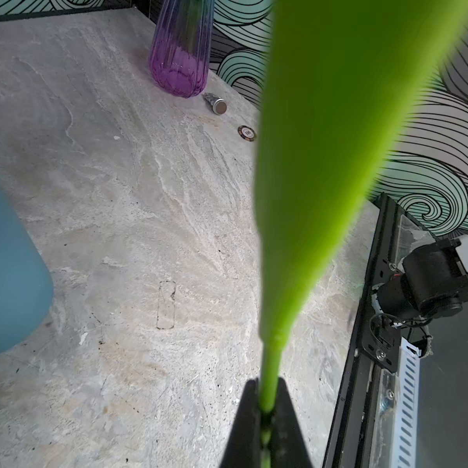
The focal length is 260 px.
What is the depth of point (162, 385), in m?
0.273
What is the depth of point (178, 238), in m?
0.363
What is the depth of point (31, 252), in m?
0.209
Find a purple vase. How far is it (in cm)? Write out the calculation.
Location: (180, 53)
Endpoints: (152, 44), (209, 50)
Apparent span = √((209 - 152)² + (50 - 44)²) = 57 px
Real span ≈ 10.1 cm
Depth = focal length · real span / apparent span = 260 · 10.1 / 57 = 46.1 cm
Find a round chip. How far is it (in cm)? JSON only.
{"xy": [247, 132], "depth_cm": 54.9}
